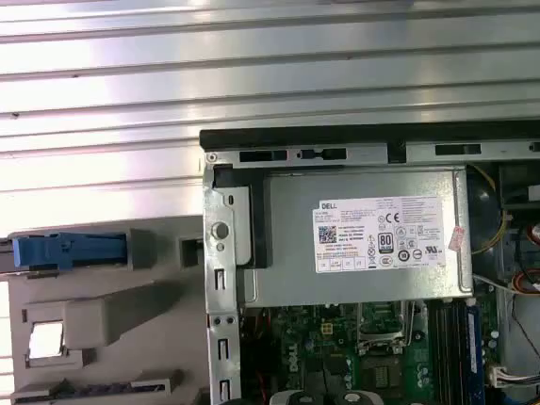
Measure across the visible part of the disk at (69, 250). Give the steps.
Real size ≈ 2.5 cm
Endpoints: (69, 233), (69, 269)
Size in pixels = 269 - 233 = 36 px
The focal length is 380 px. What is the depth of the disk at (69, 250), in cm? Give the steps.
Depth = focal length · real size / size in pixels = 380 · 2.5 / 36 = 26.4 cm
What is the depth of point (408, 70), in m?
0.390
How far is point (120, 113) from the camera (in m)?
0.381
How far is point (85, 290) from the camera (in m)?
0.363
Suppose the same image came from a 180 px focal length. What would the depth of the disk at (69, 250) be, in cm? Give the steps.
Depth = focal length · real size / size in pixels = 180 · 2.5 / 36 = 12.5 cm
